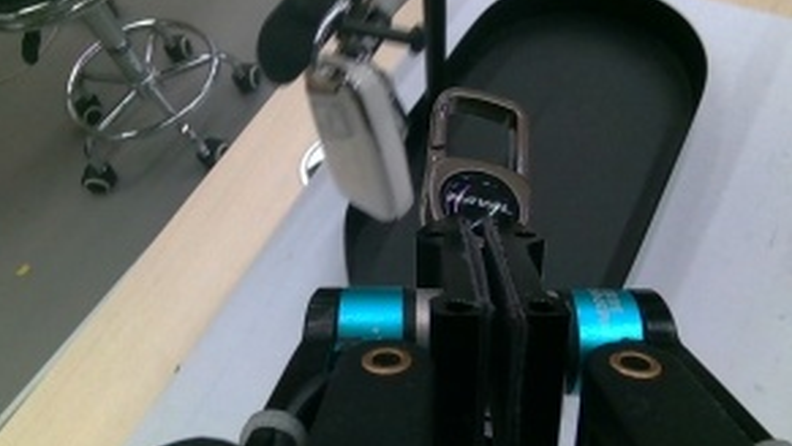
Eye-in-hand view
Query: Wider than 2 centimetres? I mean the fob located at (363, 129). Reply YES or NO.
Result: YES.
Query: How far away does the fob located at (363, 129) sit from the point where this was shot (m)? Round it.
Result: 0.21
